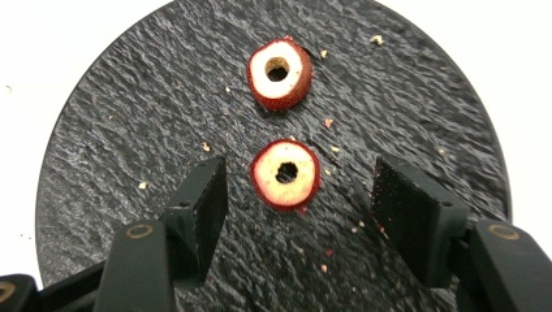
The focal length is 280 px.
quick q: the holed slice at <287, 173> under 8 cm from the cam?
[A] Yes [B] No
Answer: B
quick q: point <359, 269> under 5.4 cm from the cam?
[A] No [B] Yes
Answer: A
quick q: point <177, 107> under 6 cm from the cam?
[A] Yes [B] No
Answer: B
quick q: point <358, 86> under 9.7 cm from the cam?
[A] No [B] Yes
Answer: A
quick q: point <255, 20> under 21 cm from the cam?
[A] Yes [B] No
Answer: A
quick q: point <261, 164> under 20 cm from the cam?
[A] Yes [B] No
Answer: A
